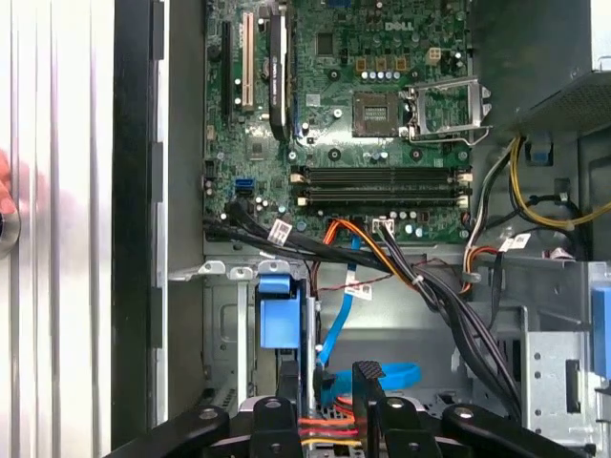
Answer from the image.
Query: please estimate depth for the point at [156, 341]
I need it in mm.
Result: ~196 mm
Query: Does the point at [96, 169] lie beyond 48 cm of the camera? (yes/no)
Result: no
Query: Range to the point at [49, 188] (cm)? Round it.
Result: ~37 cm
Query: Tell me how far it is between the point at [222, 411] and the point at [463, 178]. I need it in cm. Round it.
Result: ~29 cm
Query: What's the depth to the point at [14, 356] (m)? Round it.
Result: ~0.37 m
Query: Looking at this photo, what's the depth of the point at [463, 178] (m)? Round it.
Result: ~0.33 m
